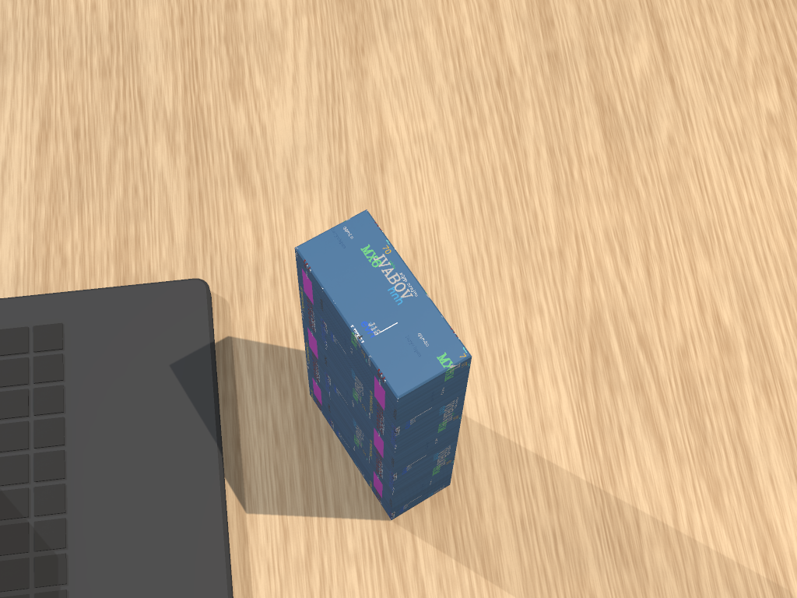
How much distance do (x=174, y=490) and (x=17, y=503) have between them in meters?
0.082

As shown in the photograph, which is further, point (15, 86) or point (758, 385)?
point (15, 86)

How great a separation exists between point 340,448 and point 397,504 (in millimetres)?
55

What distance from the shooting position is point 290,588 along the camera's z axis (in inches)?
27.11

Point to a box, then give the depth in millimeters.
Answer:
(381, 362), 560 millimeters

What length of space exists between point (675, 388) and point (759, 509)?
8.1 centimetres

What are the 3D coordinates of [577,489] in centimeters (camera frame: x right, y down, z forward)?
(9.7, 10.3, 71.6)

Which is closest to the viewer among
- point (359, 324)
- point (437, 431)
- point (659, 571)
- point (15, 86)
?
point (359, 324)

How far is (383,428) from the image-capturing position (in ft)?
1.994

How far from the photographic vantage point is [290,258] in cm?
77.7

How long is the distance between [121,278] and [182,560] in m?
0.178

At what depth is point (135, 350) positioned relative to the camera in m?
0.735

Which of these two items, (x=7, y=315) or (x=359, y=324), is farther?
(x=7, y=315)

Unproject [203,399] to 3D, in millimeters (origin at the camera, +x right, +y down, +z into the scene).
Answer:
(-107, 55, 722)

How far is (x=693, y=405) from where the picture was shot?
2.426 feet

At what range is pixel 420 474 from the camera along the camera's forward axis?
0.666m

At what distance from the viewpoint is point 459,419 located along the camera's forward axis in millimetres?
627

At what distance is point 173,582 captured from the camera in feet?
2.220
